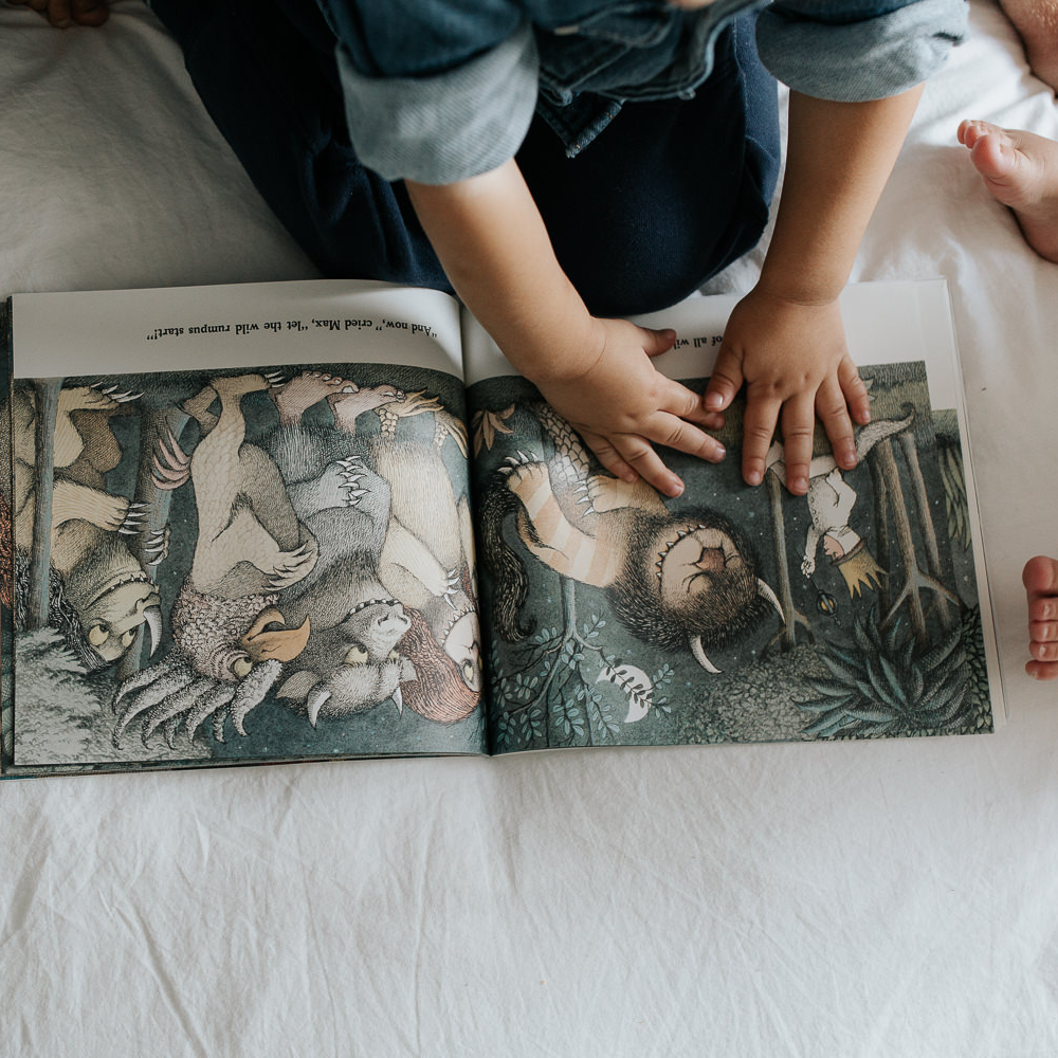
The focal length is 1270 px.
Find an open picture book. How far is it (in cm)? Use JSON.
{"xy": [440, 541], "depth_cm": 62.8}
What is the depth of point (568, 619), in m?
0.627
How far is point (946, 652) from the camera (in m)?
0.630
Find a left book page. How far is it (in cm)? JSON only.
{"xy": [223, 530], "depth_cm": 63.0}
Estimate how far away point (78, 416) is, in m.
0.640
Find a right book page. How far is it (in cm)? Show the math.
Position in the image: (741, 560)
Edge pixels: (484, 594), (979, 531)
Size in the image = √((979 - 484)² + (594 - 531)²) = 499 px
True size ≈ 24.9 cm
Depth = focal length · true size / size in the image = 1270 · 24.9 / 499 = 63.4 cm
